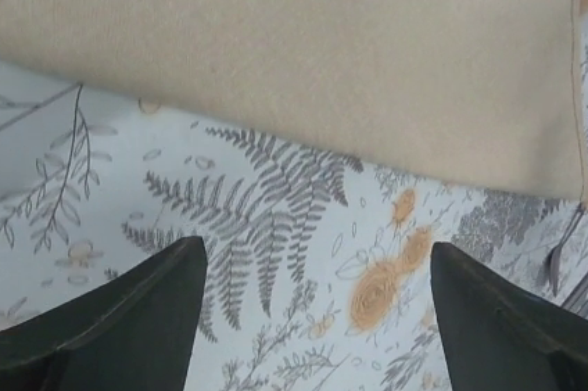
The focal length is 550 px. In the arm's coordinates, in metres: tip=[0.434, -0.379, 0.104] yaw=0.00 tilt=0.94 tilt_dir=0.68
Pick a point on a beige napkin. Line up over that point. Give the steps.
Beige napkin: pixel (369, 3)
Going straight down, the gripper lands at: (164, 184)
Offset right in the image ≈ 0.106 m
Offset up in the image ≈ 0.062 m
Image right, in the arm's axes = (cos(yaw), sin(yaw)) = (cos(0.00), sin(0.00)) = (1.000, 0.000)
Image up, in the arm's axes = (-sin(yaw), cos(yaw)) = (0.000, 1.000)
Move = offset right × image right + offset up × image up = 0.106 × (1.000, 0.000) + 0.062 × (0.000, 1.000) = (0.106, 0.062) m
Goal = tip + move = (0.434, -0.379) + (0.106, 0.062) = (0.540, -0.317) m
Distance to move = √(0.106² + 0.062²) = 0.123 m
Lined up before moving (within 0.02 m)? 0.123 ≥ 0.02, so no
